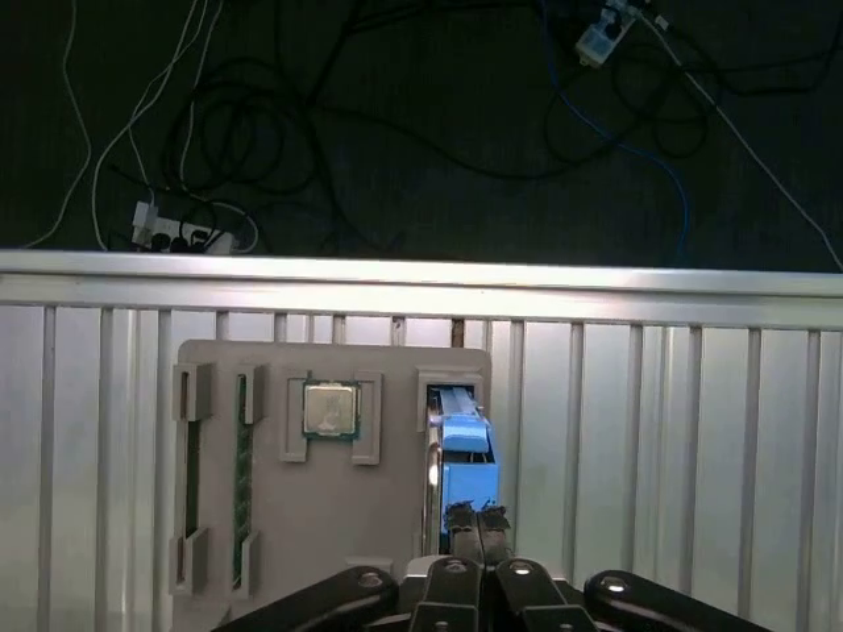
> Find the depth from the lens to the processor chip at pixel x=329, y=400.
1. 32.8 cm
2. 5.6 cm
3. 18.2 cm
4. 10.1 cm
1. 32.8 cm
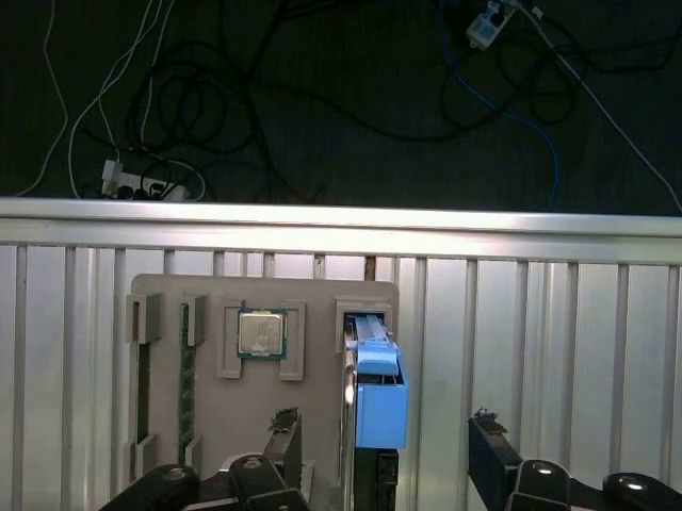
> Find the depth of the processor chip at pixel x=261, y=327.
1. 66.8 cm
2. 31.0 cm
2. 31.0 cm
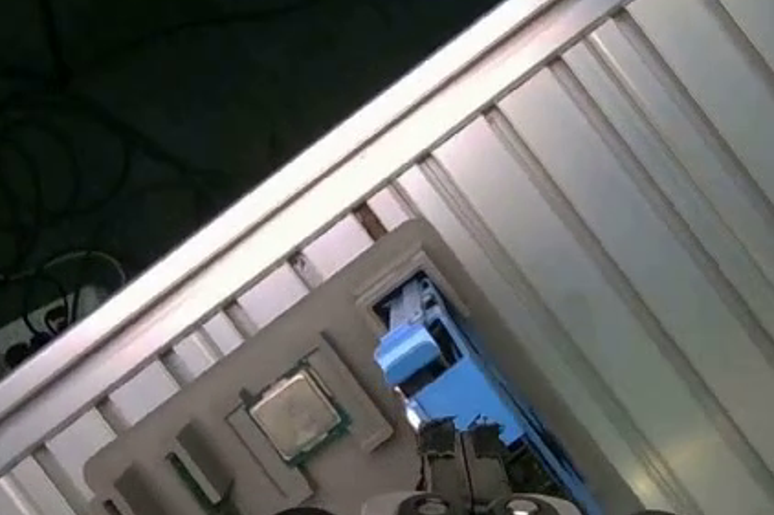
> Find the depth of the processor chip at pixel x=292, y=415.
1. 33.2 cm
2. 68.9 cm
1. 33.2 cm
